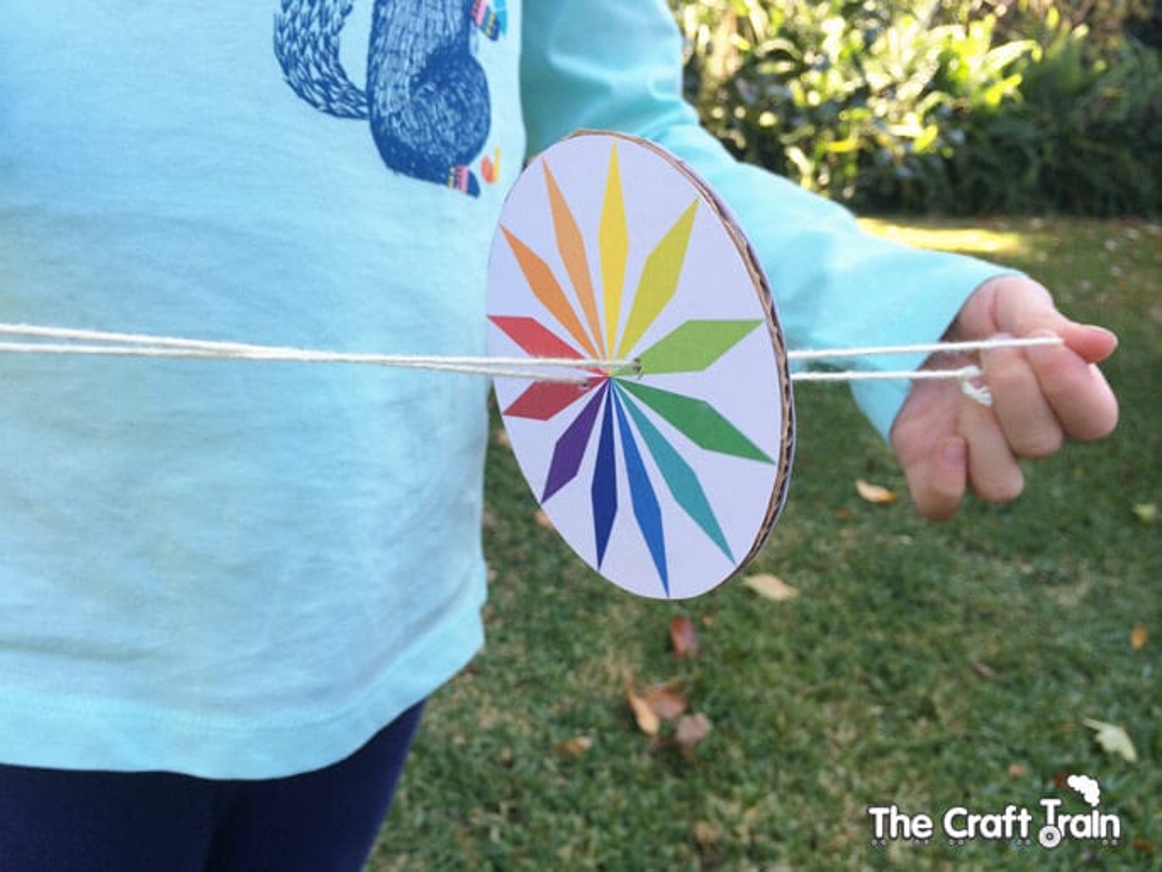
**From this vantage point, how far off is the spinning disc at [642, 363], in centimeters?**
34.8 cm.

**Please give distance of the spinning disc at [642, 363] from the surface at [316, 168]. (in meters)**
0.100 m.

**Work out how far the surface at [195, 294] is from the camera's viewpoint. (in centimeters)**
37.1 cm.

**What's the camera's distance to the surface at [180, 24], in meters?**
0.365 m.

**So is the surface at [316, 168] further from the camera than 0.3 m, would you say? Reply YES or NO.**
YES.

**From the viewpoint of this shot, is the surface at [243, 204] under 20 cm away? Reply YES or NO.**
NO.

